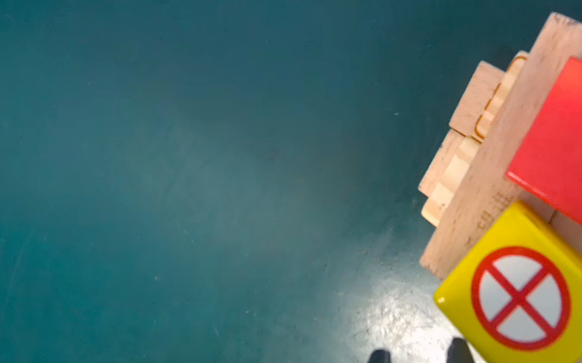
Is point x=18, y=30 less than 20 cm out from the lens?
no
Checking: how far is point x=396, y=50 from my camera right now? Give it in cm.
about 15.8 cm
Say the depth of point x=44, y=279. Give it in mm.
about 313 mm
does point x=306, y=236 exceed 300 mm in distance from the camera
no
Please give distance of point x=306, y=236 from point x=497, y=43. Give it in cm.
about 11.4 cm
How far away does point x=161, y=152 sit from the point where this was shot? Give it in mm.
about 245 mm
